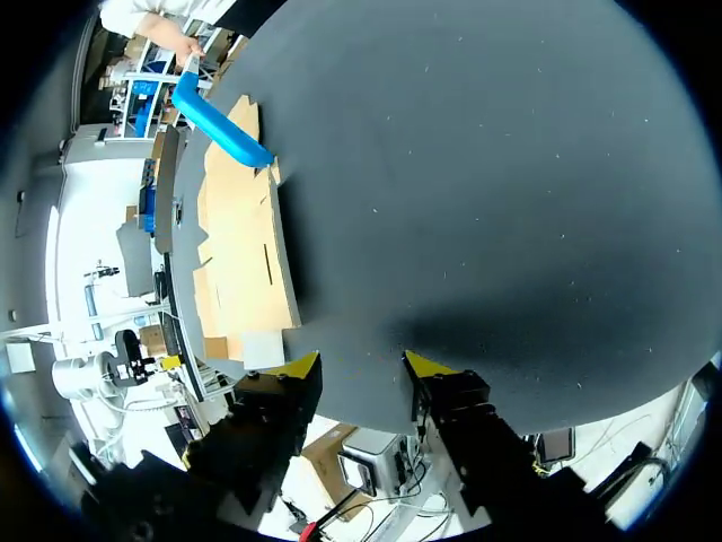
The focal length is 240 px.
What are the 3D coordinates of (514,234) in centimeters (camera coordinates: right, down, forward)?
(7.7, -1.9, 10.3)

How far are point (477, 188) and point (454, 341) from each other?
8.8 cm

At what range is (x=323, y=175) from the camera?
17.6 cm

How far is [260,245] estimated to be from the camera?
244 millimetres

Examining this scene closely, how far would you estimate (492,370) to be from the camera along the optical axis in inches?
4.50

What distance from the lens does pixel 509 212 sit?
0.337ft

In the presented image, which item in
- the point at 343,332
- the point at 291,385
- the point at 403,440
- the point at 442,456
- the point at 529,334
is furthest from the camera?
the point at 403,440

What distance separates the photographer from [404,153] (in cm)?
13.4

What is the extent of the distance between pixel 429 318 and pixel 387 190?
8.4 centimetres

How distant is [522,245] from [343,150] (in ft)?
0.452

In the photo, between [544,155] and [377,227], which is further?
[377,227]

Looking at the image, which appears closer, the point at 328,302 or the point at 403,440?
the point at 328,302

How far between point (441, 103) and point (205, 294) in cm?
46.7

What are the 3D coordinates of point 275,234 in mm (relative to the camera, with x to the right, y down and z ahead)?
(-72, -30, 184)

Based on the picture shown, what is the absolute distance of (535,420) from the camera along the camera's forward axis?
0.313ft

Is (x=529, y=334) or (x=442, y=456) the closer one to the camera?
(x=442, y=456)

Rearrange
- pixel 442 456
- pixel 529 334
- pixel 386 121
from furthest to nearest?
pixel 386 121 → pixel 529 334 → pixel 442 456

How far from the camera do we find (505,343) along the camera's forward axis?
4.31 inches

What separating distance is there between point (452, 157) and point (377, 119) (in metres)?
0.064

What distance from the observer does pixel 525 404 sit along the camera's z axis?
10.1cm

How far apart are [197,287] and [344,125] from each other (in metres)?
0.412

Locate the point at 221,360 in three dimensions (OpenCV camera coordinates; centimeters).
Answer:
(-29.2, 18.4, 40.1)

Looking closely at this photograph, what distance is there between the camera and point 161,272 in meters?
1.105
